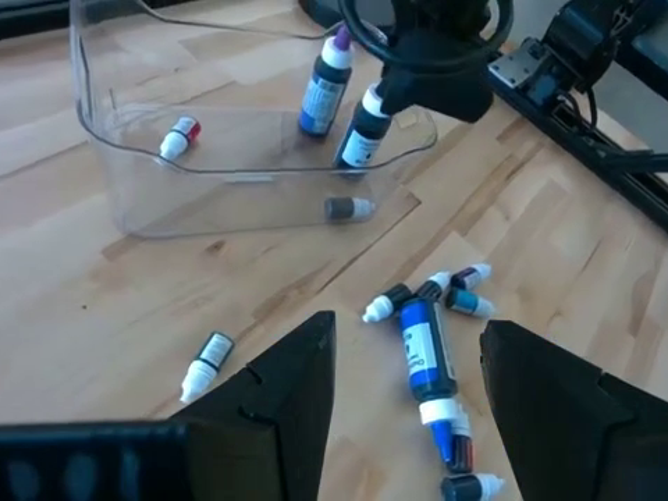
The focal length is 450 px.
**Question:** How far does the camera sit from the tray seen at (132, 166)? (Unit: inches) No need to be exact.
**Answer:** 15 inches from the camera.

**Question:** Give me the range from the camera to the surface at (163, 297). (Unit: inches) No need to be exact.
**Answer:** I'd say 13 inches.

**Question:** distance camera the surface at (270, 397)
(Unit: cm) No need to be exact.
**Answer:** It's 6 centimeters away.

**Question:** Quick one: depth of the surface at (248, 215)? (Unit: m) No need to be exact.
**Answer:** It's roughly 0.40 meters from the lens.

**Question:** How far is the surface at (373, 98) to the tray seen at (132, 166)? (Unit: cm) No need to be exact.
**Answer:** About 21 centimeters apart.

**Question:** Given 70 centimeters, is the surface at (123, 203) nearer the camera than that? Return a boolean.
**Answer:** True

